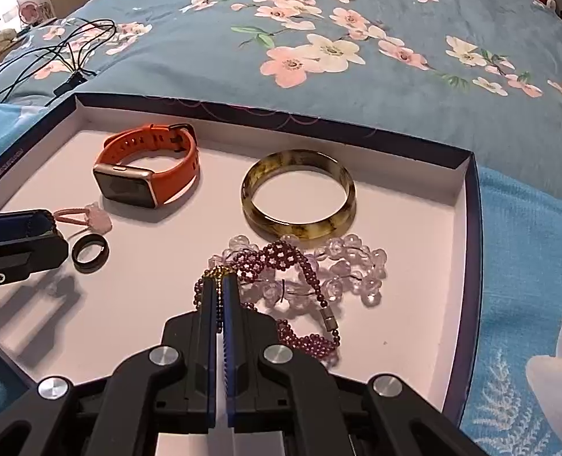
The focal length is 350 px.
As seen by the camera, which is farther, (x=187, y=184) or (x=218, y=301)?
(x=187, y=184)

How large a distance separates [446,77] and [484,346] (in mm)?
430

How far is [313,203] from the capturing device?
0.626ft

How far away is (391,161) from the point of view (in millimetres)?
190

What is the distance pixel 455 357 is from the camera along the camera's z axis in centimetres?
11.9

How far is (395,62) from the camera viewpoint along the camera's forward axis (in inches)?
17.42

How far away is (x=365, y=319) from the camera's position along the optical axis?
0.488ft

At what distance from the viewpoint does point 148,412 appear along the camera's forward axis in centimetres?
6.1

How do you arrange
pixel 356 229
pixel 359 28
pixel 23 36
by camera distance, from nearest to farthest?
pixel 356 229, pixel 359 28, pixel 23 36

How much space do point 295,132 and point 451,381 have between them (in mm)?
155

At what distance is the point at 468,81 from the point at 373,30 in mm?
221

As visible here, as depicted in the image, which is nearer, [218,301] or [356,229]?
[218,301]

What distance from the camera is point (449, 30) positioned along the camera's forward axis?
0.618 m

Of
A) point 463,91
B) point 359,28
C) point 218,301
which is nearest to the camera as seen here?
point 218,301

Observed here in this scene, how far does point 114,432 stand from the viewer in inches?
2.04

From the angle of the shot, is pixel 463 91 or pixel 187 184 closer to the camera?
pixel 187 184

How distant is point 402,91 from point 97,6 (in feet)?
3.548

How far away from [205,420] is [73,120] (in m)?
0.274

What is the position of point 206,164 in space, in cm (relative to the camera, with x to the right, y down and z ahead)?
(-4.7, -4.0, 21.6)

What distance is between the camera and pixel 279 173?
8.07 inches

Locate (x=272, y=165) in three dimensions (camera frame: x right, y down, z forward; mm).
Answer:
(-5, -36, 205)

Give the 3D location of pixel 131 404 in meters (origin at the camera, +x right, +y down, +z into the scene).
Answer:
(-0.028, 0.036, 0.060)

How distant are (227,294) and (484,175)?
0.564ft
